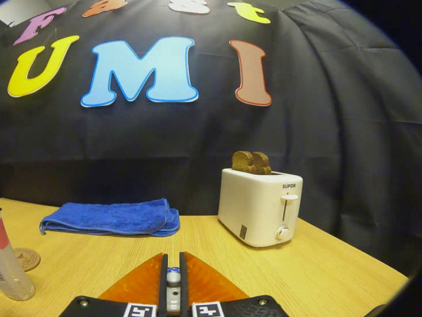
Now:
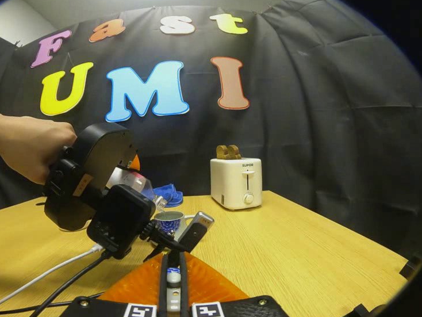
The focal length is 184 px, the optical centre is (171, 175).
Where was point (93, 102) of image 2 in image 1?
[69, 81]
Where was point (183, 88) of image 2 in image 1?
[192, 69]
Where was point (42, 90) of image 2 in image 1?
[15, 67]
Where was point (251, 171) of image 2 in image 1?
[293, 195]
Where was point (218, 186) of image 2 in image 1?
[235, 210]
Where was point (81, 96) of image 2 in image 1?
[56, 72]
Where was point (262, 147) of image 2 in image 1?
[284, 157]
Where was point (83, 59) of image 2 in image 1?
[69, 33]
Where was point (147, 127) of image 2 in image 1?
[136, 116]
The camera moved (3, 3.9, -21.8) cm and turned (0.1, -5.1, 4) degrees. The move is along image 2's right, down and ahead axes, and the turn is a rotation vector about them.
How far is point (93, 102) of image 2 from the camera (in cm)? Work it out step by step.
Same point in image 1: (69, 81)
Lens distortion: too large to triangulate
Estimated depth ≈ 72.4 cm
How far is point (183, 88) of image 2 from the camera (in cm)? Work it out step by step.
Same point in image 1: (192, 69)
Lens distortion: too large to triangulate
Estimated depth ≈ 71.8 cm
